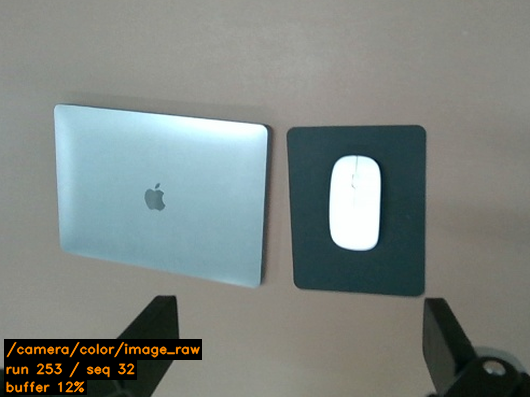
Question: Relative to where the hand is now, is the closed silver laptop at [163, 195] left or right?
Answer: left

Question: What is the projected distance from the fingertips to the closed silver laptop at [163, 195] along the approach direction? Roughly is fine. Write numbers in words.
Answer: three hundred seventy-eight millimetres

